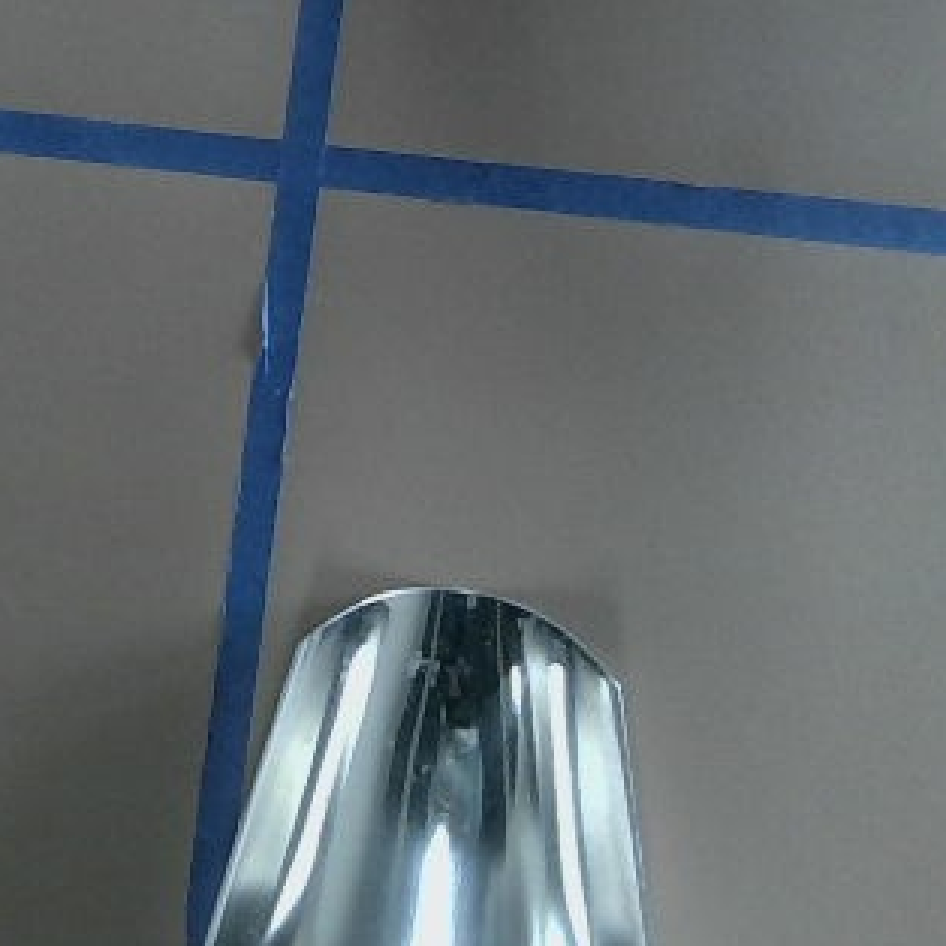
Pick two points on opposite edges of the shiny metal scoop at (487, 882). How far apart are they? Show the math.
Actual size ~ 8.9 cm
Edge pixels: (227, 882), (637, 882)
Size in pixels = 637 - 227 = 410 px
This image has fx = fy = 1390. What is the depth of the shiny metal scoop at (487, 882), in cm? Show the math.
Distance = focal length * actual size / size in pixels = 1390 * 8.9 / 410 = 30.2 cm
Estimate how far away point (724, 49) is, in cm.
31.9
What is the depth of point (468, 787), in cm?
30.4
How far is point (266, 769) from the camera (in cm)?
30.4
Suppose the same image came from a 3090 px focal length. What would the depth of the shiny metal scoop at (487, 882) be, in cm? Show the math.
Distance = focal length * actual size / size in pixels = 3090 * 8.9 / 410 = 67.1 cm
